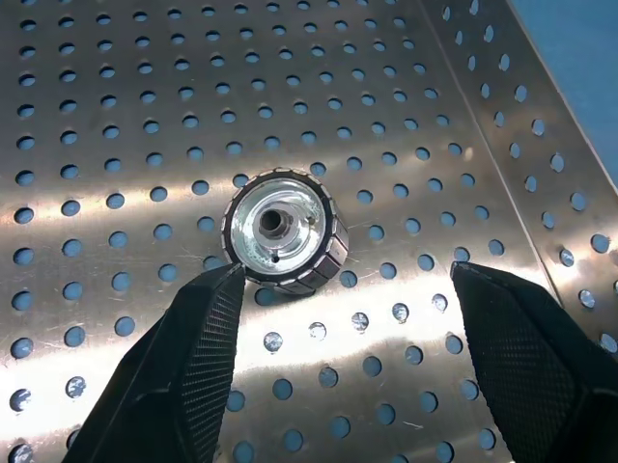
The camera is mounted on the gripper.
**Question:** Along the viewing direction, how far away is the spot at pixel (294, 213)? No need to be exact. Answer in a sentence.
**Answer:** The depth of the spot at pixel (294, 213) is 0.14 m.

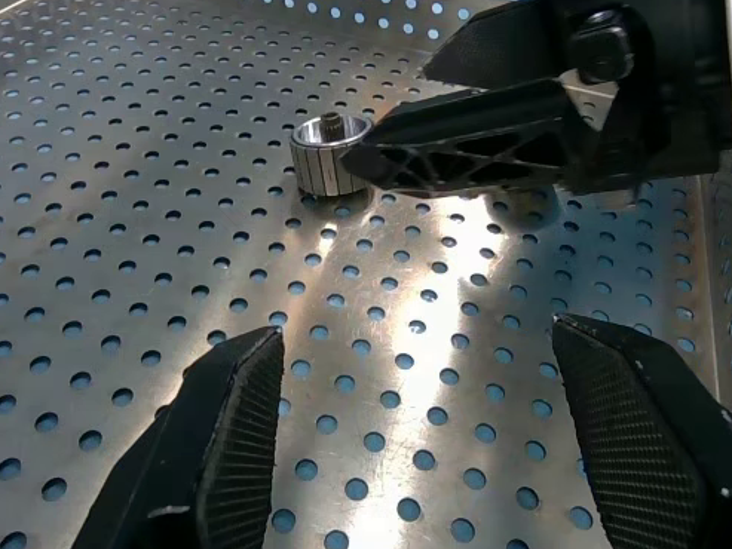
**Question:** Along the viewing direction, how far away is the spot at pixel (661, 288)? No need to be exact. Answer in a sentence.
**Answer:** The depth of the spot at pixel (661, 288) is 0.21 m.

